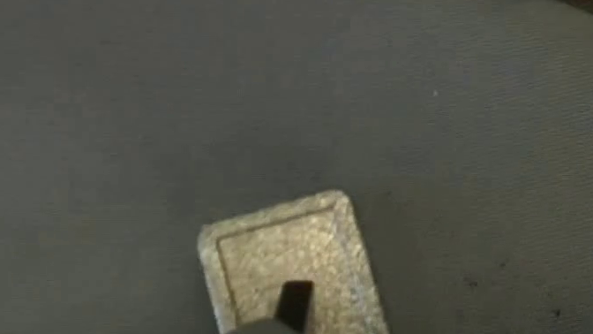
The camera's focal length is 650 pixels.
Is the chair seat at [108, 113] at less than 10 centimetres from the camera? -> No
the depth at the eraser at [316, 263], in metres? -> Its depth is about 0.196 metres.
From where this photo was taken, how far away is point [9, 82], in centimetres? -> Depth: 23.2 centimetres.
